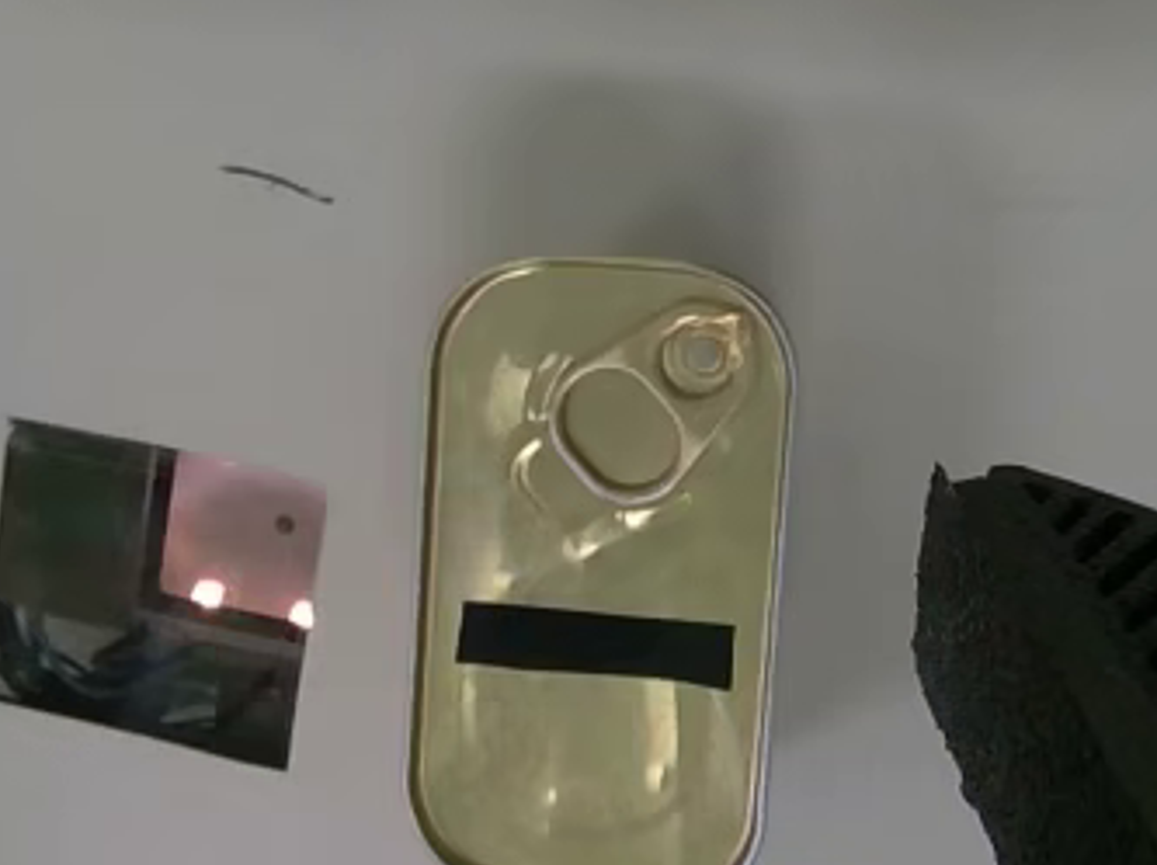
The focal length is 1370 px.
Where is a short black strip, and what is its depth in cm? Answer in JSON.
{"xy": [505, 633], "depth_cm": 20.8}
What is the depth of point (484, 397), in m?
0.206
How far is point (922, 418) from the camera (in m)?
0.242
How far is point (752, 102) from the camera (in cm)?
24.4
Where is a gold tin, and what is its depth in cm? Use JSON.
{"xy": [606, 449], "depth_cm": 20.1}
